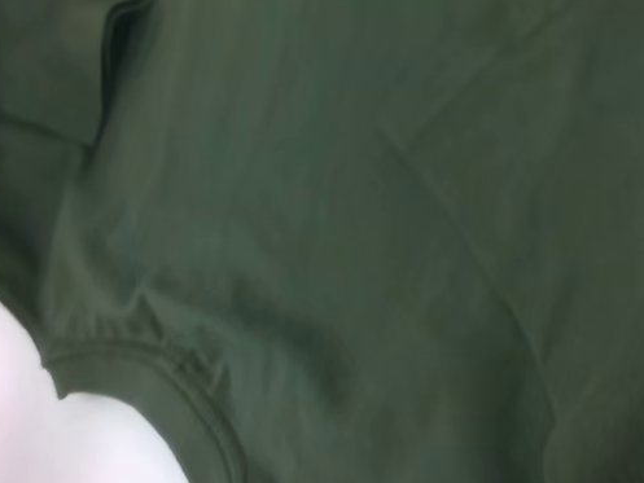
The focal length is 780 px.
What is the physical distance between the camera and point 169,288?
0.359 metres

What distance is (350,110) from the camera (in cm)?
31.0

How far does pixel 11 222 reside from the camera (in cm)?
45.2

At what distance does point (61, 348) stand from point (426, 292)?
8.70 inches

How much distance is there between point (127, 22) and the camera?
43.2cm

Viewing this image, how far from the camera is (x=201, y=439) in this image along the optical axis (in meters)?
0.322

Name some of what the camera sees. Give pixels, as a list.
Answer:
- ribbed collar band (195, 396)

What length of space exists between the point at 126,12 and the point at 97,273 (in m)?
0.143

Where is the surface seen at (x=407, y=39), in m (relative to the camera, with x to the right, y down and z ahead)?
(0.032, -0.076, 0.297)

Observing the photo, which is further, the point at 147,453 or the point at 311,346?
the point at 147,453

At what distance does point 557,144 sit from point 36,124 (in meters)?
0.310

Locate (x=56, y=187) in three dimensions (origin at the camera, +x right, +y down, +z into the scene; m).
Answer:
(-0.146, -0.030, 0.441)

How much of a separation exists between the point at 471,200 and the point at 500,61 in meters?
0.048

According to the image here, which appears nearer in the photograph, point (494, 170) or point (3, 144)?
point (494, 170)

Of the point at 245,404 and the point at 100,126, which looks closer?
the point at 245,404

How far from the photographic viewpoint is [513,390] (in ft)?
0.797

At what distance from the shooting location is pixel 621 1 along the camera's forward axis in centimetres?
24.3

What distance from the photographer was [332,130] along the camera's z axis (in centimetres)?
31.5
